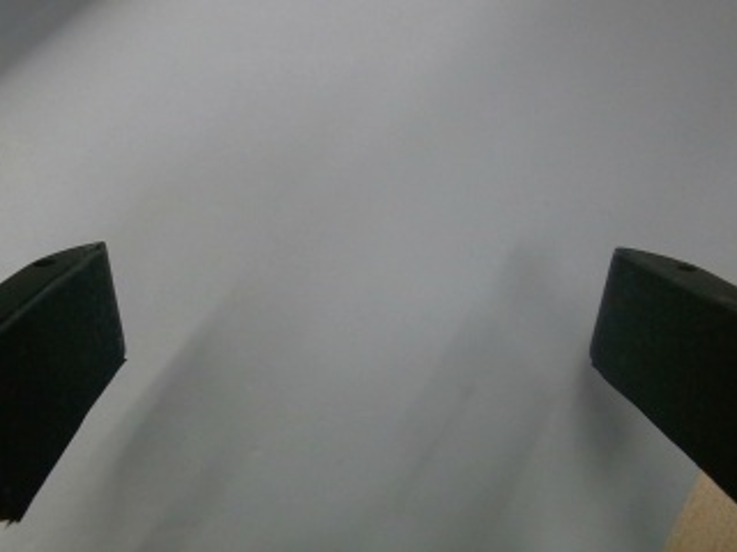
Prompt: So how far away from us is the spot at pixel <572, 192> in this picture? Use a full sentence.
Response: The spot at pixel <572, 192> is at a depth of 13 cm.

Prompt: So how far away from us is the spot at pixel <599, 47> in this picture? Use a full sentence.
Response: The spot at pixel <599, 47> is at a depth of 15 cm.

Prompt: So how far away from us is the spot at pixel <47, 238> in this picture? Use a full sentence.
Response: The spot at pixel <47, 238> is at a depth of 12 cm.

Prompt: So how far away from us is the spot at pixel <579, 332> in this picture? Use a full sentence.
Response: The spot at pixel <579, 332> is at a depth of 12 cm.

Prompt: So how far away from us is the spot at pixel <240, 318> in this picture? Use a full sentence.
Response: The spot at pixel <240, 318> is at a depth of 12 cm.

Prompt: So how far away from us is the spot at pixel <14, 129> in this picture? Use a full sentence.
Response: The spot at pixel <14, 129> is at a depth of 14 cm.

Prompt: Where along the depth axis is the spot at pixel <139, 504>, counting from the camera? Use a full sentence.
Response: The photo places the spot at pixel <139, 504> at a depth of 10 cm.

